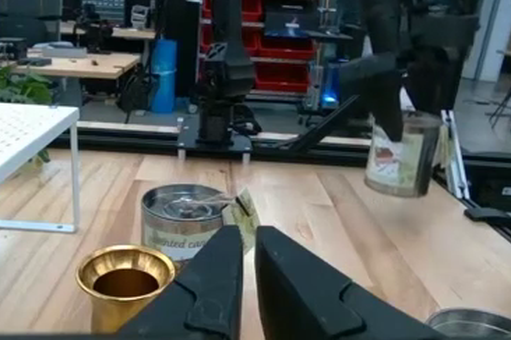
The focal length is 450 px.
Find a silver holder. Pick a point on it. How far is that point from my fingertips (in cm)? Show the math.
Where the fingertips would meet: pixel (251, 250), depth ≈ 11.0 cm
Silver holder: pixel (404, 156), depth ≈ 56.0 cm
Ahead = object depth - fingertip depth = 56.0 - 11.0 = 45.0 cm
Right of the fingertips ≈ 23.2 cm
Down from the fingertips ≈ -3.8 cm
Straight-line distance = √(ahead² + right² + down²) = √(45.0² + 23.2² + (-3.8)²) = 50.8 cm
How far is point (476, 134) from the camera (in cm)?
308.8
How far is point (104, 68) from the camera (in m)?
2.061
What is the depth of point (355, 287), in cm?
7.2
